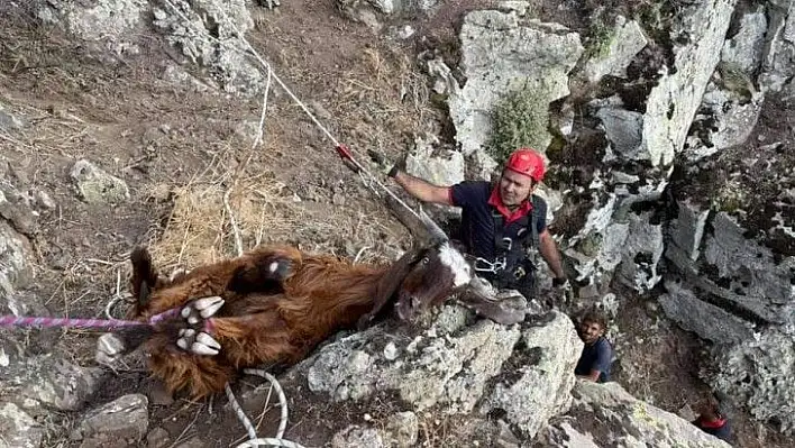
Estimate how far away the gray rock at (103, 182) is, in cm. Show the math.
Edges: (72, 166), (129, 199)
Real size ≈ 41.4 cm
Apparent size = sqrt((129 - 72)^2 + (199 - 166)^2) = 66 px
Focal length ≈ 710 px
Depth = focal length * real size / apparent size = 710 * 41.4 / 66 = 445.4 cm
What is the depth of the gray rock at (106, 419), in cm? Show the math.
Edges: (72, 431), (147, 431)
Real size ≈ 31.8 cm
Apparent size = 147 - 72 = 75 px
Depth = focal length * real size / apparent size = 710 * 31.8 / 75 = 301.0 cm
